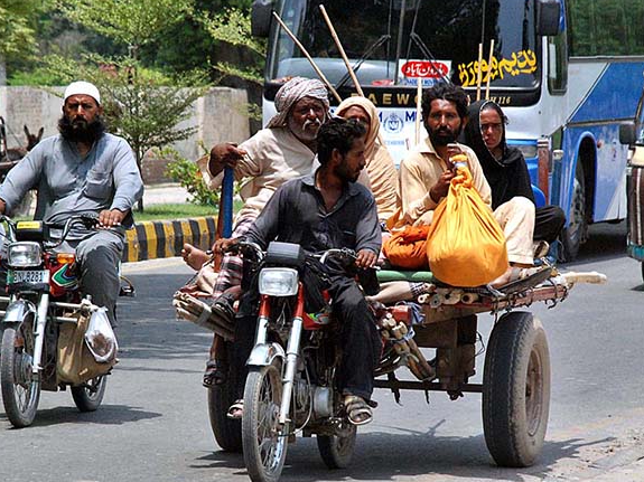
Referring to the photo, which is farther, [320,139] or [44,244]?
[44,244]

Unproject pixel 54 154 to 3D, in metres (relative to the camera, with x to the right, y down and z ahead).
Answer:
(-1.43, -0.46, 17.90)

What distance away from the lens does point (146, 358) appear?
2263cm

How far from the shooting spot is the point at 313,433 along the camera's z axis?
13950 mm

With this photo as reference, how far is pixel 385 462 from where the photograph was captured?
50.4 ft

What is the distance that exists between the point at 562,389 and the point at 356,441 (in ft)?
13.0

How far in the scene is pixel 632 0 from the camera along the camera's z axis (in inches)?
1732

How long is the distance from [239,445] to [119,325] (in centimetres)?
1068

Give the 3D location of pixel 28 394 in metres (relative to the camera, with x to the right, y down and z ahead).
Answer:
(-1.47, 0.77, 16.77)

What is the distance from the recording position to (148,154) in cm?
6543

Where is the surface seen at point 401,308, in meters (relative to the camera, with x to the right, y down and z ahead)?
(0.33, 0.28, 14.02)

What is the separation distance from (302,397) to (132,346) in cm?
1031

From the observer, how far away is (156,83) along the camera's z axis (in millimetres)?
48032

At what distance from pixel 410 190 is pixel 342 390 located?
162 cm

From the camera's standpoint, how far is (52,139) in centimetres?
1806

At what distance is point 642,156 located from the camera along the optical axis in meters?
32.7

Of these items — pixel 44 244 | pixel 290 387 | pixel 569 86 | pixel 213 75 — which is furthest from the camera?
pixel 213 75

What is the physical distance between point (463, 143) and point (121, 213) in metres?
1.88

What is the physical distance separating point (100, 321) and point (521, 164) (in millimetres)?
2294

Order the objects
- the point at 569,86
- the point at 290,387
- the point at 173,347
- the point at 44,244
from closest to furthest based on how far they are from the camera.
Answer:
the point at 290,387
the point at 44,244
the point at 173,347
the point at 569,86

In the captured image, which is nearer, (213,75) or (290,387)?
(290,387)

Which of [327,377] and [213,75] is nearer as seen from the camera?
[327,377]

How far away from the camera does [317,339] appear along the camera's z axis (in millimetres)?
13866
